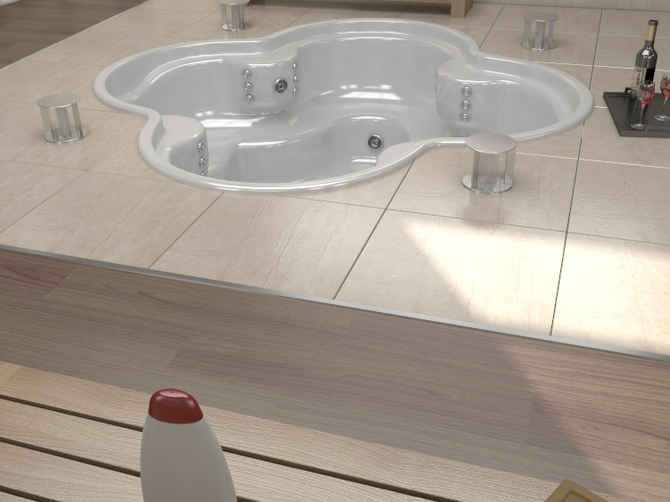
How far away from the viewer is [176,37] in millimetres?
3910

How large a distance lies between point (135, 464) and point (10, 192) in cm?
147

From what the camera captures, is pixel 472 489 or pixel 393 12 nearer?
pixel 472 489

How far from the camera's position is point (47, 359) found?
1.70 m

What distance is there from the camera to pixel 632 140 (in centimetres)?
267

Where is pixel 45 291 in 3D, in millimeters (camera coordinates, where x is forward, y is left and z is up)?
(1934, 715, -99)

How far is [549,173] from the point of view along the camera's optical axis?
2459 mm

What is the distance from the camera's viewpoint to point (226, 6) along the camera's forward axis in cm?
397

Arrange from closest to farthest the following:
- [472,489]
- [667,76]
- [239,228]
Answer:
[472,489], [239,228], [667,76]

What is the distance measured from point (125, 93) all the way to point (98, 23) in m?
0.85

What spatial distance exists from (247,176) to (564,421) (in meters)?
2.56

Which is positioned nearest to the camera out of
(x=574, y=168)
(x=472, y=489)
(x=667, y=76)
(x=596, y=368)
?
(x=472, y=489)

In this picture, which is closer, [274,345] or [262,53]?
[274,345]

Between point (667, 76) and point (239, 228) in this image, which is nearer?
point (239, 228)

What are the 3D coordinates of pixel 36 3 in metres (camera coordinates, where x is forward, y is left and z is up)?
(4.64, 1.76, 1.46)

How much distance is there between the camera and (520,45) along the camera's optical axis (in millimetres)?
3642

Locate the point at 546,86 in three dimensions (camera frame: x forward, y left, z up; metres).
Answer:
(3.29, -0.87, 0.68)

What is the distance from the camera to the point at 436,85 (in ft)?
11.7

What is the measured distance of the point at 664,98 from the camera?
2976mm

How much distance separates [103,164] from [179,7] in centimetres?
216

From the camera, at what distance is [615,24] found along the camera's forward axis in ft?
12.8

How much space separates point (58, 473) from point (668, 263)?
151 cm

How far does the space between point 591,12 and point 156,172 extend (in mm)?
2654
